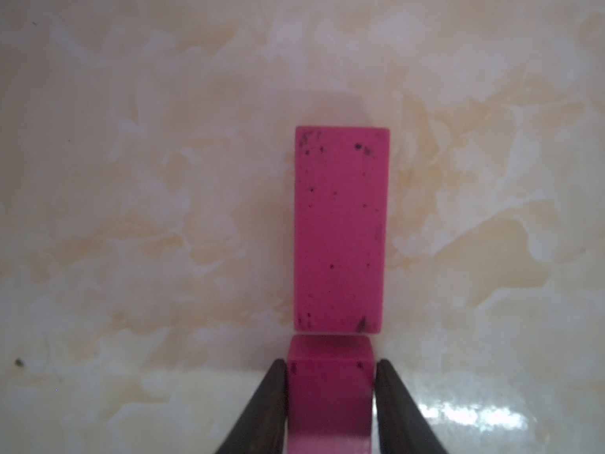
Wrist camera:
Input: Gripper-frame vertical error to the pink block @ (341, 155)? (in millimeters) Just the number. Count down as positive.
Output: -69
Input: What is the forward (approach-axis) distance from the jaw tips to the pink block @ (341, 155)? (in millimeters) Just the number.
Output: 15
